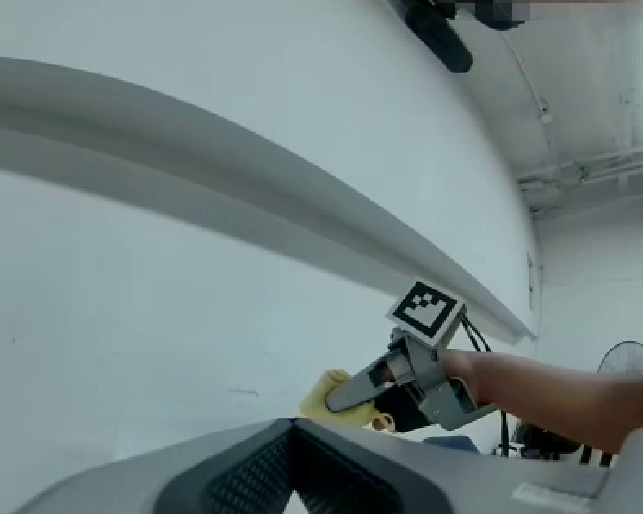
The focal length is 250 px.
<question>Compute the depth of the spot at pixel x=159, y=299 in camera coordinates. No need to be exact.</question>
<answer>0.43 meters.</answer>
<question>Which of the two, the spot at pixel x=328, y=345 or the spot at pixel x=488, y=219, is further from the camera?</question>
<answer>The spot at pixel x=488, y=219.</answer>
<question>Is the spot at pixel x=103, y=397 more remote from the camera than the spot at pixel x=310, y=95?</question>
<answer>Nope.</answer>
